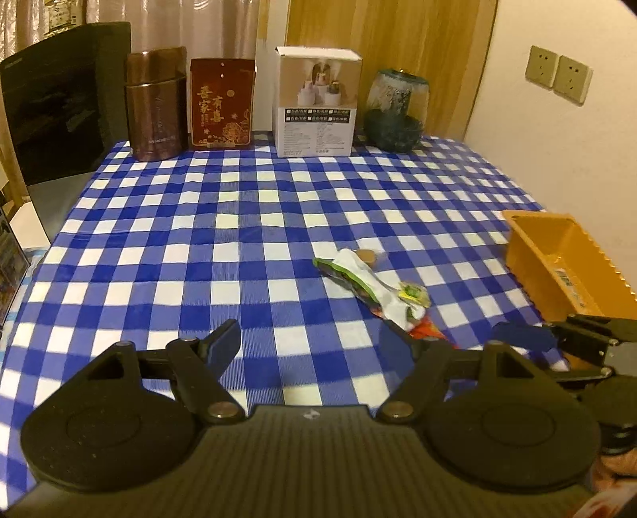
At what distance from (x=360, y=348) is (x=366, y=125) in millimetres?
464

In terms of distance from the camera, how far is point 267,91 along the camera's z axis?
1.701 ft

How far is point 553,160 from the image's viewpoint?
17.33 inches

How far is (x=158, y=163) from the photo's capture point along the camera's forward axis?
43.8 centimetres

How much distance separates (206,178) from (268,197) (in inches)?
4.16

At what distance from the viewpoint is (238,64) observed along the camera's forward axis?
389 millimetres

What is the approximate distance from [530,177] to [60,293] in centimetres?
82.2

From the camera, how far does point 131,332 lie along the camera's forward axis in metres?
0.22

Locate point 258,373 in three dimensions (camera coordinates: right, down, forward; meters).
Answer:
(-0.040, 0.093, 0.212)

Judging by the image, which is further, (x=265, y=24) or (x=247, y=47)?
(x=247, y=47)

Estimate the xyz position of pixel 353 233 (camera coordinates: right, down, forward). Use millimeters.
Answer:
(52, -22, 354)

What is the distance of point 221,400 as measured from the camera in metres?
0.06

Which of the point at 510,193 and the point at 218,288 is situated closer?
the point at 218,288

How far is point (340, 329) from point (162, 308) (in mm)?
161

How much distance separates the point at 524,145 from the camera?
19.96 inches

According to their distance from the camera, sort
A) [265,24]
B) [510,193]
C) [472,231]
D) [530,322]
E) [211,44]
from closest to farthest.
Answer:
[530,322] → [472,231] → [510,193] → [265,24] → [211,44]

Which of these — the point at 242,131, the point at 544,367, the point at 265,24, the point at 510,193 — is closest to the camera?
the point at 544,367

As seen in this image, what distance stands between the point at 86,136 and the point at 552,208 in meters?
1.07

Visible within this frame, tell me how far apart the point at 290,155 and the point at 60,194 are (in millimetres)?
610

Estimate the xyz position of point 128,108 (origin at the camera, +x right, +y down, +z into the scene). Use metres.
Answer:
(-0.297, -0.235, 0.380)

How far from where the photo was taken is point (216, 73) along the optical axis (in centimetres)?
39.4

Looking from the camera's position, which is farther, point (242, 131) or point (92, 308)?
point (242, 131)

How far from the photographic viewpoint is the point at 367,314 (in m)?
0.27
